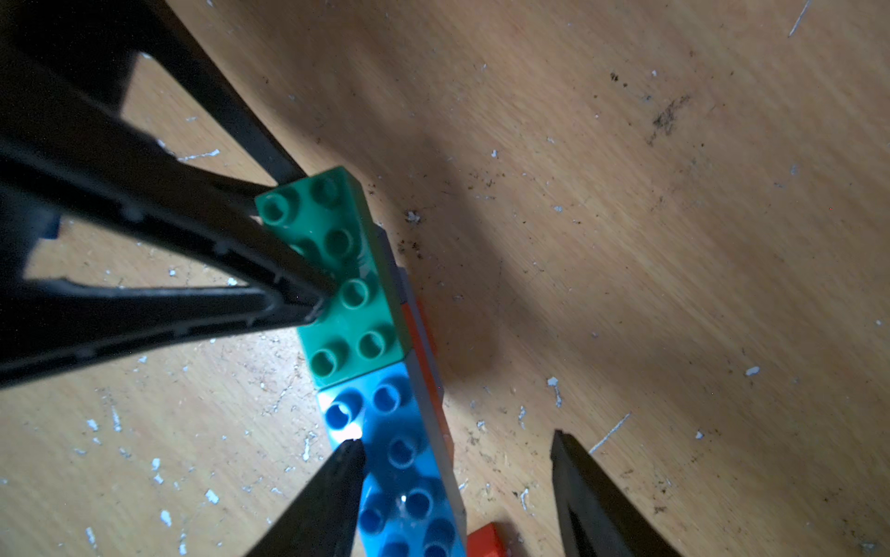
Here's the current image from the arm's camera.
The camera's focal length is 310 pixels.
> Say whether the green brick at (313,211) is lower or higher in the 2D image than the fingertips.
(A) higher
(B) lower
(A)
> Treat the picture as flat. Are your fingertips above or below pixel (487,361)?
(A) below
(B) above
(A)
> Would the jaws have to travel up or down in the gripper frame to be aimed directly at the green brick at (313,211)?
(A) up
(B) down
(A)
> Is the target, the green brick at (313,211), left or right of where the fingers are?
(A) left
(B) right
(A)
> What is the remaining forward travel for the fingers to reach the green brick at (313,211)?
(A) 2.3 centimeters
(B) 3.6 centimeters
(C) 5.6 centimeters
(B)
